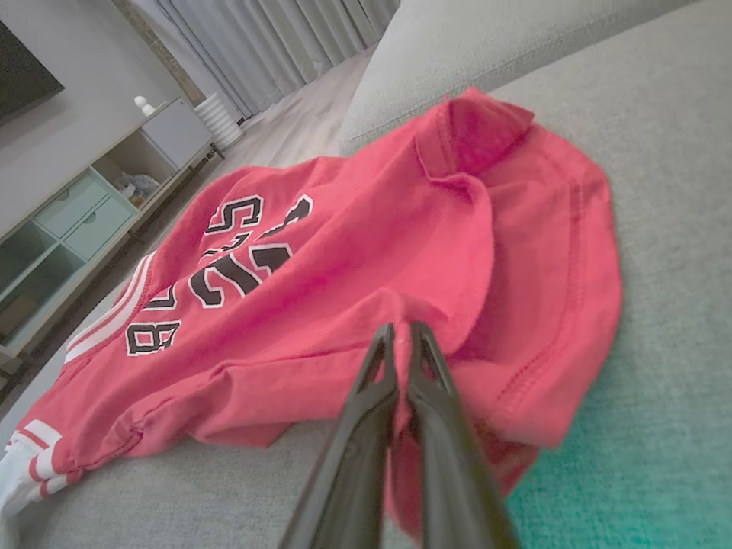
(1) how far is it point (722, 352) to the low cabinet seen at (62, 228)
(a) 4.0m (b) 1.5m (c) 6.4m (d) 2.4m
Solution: d
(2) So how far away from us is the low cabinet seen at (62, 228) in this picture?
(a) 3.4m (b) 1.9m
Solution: b
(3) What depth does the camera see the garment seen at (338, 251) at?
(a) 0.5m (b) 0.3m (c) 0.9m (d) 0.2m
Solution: d
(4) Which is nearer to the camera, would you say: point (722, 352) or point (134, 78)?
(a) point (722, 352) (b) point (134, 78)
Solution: a
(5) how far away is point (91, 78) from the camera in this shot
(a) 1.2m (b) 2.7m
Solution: b
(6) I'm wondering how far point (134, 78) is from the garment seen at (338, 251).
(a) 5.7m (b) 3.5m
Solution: b
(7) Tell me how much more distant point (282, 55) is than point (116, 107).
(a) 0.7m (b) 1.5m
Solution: a
